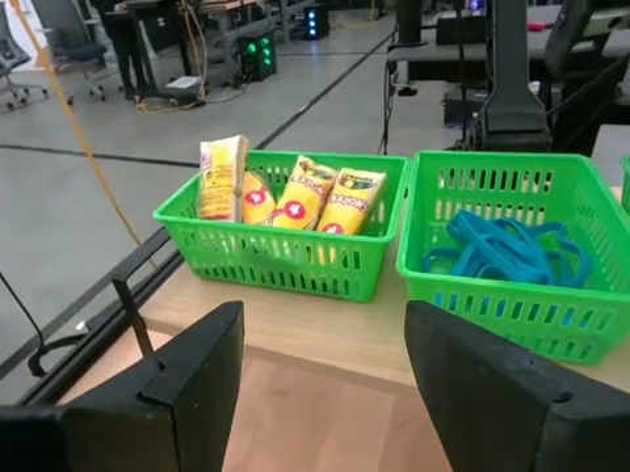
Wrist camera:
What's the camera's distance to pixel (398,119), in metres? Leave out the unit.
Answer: 3.318
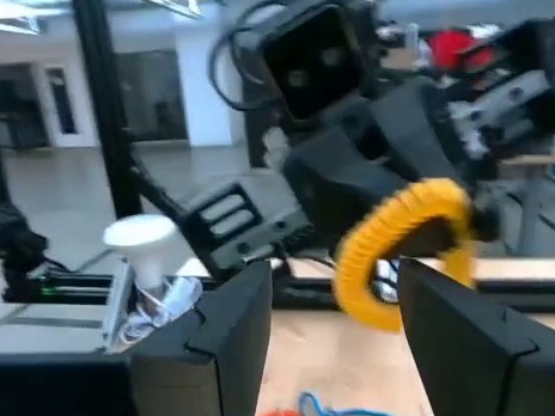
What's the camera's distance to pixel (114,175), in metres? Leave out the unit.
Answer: 0.583
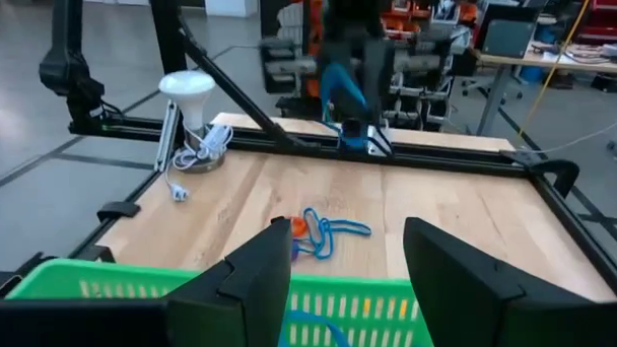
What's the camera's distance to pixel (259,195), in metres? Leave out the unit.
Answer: 0.579
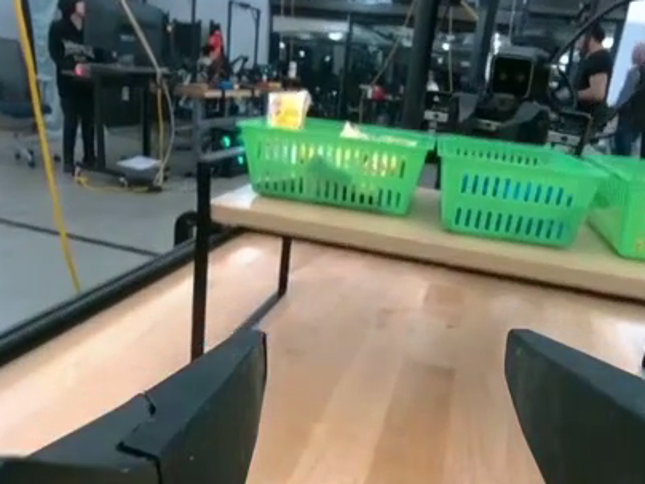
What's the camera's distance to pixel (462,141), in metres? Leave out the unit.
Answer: 0.471
